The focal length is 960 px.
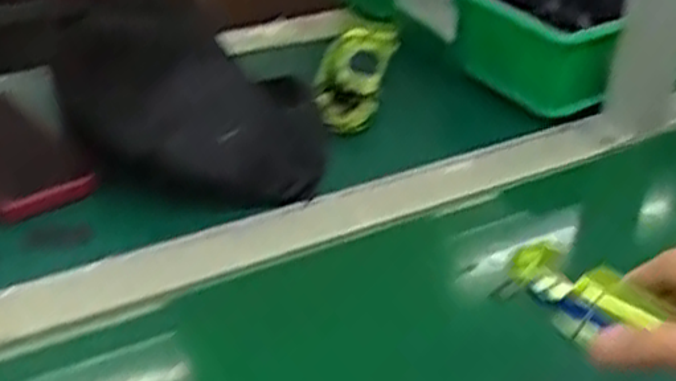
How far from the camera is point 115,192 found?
0.681 meters

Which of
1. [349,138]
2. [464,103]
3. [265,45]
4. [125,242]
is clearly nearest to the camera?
[125,242]

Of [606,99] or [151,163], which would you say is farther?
[606,99]

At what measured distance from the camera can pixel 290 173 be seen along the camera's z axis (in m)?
0.711

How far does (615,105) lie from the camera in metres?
0.835

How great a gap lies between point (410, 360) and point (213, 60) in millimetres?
267

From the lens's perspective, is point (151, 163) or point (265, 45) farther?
point (265, 45)

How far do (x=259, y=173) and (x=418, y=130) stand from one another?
0.255m

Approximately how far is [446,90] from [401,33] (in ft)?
0.234

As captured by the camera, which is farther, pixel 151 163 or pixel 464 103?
pixel 464 103

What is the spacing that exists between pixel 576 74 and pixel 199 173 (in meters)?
0.359

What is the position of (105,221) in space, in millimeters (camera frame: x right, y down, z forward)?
(-163, 22, 670)

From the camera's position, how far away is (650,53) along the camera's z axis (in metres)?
0.794

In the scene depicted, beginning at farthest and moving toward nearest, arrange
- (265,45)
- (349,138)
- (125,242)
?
1. (265,45)
2. (349,138)
3. (125,242)

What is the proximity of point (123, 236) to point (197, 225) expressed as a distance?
2.06 inches

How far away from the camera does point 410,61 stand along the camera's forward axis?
0.927 m

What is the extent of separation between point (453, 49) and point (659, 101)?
0.633 ft

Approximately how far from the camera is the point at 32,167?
71.6 centimetres

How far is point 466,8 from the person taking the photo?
883 mm

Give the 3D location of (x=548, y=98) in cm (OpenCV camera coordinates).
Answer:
(18.9, -8.2, 86.9)

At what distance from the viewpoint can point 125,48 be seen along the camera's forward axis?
2.330 feet

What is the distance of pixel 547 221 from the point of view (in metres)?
0.934

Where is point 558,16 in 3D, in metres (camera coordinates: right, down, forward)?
(0.211, -0.166, 0.926)
